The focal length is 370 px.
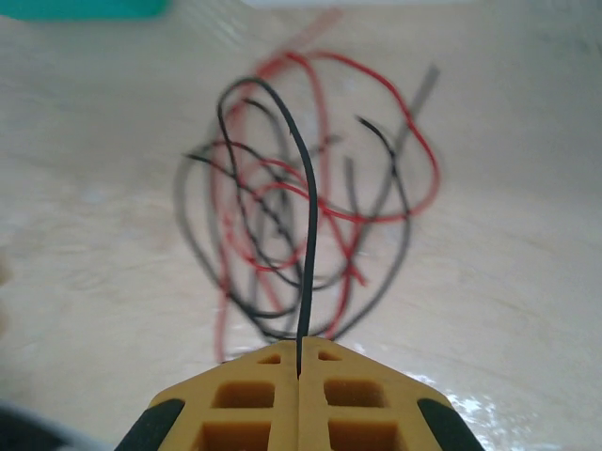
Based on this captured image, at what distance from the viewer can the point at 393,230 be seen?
0.27 metres

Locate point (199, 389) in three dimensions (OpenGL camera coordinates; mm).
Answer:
(-18, -31, -68)

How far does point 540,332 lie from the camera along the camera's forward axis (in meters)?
0.24

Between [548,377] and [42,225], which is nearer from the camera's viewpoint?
[548,377]

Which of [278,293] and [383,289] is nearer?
[383,289]

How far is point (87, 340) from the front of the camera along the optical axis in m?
0.34

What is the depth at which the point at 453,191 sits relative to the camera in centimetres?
26.1

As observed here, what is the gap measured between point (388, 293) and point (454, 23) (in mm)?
204

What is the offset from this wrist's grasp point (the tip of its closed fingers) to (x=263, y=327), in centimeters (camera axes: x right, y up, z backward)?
(-2.8, -4.9, -20.0)

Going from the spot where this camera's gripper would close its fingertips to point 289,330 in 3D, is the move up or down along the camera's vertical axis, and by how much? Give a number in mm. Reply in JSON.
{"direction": "down", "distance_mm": 49}

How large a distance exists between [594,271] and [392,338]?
0.444ft

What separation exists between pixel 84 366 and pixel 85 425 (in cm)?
5.2

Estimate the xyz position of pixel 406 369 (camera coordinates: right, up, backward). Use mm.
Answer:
(76, -104, -261)

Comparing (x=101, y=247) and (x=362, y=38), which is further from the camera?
(x=101, y=247)

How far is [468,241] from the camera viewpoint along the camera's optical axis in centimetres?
25.6

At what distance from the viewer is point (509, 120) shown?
25.4cm

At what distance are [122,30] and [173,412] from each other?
0.40 metres

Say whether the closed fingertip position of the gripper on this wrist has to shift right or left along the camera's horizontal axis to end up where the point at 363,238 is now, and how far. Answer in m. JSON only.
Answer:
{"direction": "right", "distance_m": 0.048}

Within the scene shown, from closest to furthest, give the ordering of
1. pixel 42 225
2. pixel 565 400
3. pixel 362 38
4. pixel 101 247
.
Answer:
pixel 565 400 → pixel 362 38 → pixel 101 247 → pixel 42 225

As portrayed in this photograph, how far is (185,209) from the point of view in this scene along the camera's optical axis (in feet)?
1.06

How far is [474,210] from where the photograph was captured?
0.841 ft

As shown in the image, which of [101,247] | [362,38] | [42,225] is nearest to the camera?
[362,38]

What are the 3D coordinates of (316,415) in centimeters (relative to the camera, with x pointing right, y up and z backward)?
(0.3, -3.1, -6.0)

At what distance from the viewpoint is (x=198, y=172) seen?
32.2 cm

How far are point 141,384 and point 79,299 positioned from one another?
103mm

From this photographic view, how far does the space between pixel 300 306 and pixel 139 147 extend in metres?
0.21

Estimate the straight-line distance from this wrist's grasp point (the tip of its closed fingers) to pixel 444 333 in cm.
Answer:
19.5
